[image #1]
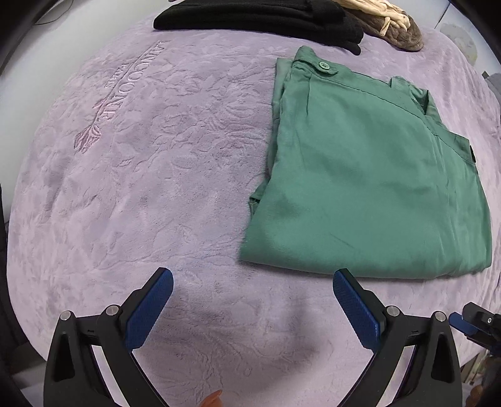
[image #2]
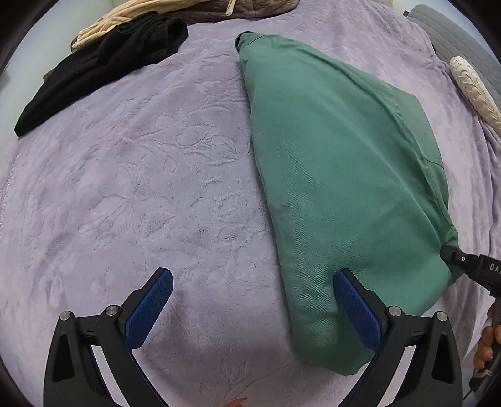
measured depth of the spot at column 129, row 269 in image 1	5.8 in
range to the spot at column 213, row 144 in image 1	7.2 in
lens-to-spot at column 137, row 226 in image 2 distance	6.5 in
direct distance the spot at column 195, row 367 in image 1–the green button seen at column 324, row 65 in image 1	15.1 in
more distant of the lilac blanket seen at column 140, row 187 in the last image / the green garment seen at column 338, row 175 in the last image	the lilac blanket
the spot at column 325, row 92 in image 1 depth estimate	7.5 in
